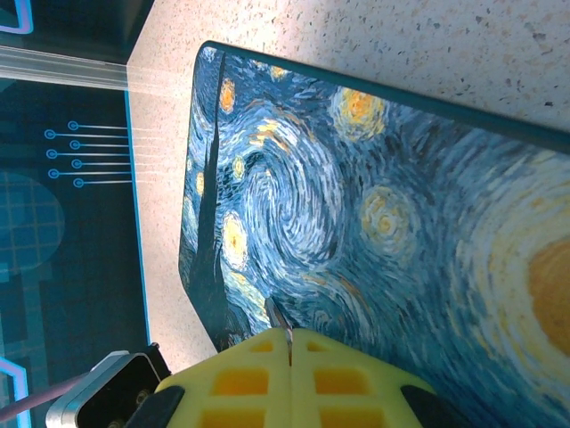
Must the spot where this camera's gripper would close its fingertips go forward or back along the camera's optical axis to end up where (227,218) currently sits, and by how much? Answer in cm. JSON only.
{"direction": "forward", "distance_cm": 5.0}

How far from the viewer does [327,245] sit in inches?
3.65

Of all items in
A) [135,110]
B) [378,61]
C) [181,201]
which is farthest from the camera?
[135,110]

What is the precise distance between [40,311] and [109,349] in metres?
0.147

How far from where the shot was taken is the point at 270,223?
0.116 metres

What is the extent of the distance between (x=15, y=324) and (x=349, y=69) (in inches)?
28.20

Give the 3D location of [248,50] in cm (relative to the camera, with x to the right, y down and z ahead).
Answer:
(-2.8, -12.5, 25.9)

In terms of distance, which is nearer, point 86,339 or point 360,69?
point 360,69

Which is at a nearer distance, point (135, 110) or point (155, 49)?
point (155, 49)

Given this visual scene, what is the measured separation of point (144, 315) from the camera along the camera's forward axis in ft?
2.383

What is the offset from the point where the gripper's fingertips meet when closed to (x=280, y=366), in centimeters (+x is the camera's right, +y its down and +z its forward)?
(-0.3, -0.5, -2.3)

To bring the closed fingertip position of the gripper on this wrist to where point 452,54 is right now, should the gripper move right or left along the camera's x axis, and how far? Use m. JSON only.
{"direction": "right", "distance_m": 0.064}

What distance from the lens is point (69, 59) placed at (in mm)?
635

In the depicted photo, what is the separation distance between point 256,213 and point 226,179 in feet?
0.087

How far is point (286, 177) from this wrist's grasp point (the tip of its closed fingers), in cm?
4.9

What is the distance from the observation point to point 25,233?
0.620m

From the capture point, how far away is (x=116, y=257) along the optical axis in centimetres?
70.0

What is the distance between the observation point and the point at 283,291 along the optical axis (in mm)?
112

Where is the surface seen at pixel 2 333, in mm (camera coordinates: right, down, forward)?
(-492, 202, 599)

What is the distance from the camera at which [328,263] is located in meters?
0.093

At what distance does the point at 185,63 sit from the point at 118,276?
48.7 cm

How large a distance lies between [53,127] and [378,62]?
0.686m

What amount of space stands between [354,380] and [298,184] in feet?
0.177

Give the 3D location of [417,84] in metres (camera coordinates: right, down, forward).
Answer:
(0.056, -0.057, 0.149)

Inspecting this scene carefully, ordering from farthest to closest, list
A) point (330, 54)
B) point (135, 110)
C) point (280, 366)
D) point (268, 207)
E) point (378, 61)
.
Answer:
point (135, 110) → point (330, 54) → point (378, 61) → point (268, 207) → point (280, 366)

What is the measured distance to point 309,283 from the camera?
101 mm

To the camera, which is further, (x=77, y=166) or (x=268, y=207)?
(x=77, y=166)
